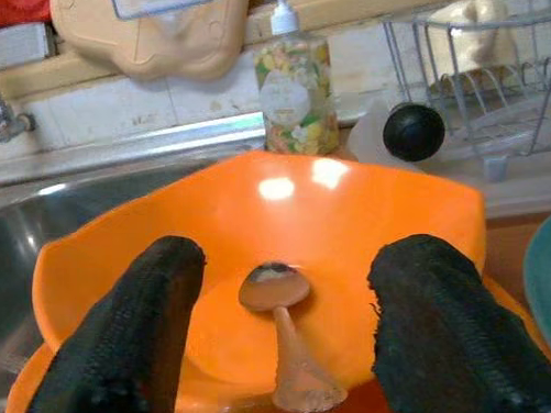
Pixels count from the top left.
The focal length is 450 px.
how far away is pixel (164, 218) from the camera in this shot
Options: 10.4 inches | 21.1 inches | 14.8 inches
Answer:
10.4 inches
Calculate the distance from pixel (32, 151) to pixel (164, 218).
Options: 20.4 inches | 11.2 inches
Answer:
20.4 inches
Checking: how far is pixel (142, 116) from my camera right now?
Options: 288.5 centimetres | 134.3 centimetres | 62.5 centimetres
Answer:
62.5 centimetres
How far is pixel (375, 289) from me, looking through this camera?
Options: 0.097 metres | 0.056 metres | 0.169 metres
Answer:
0.097 metres
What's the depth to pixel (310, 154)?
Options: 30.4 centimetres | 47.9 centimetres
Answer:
47.9 centimetres
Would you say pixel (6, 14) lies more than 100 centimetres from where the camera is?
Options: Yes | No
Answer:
No
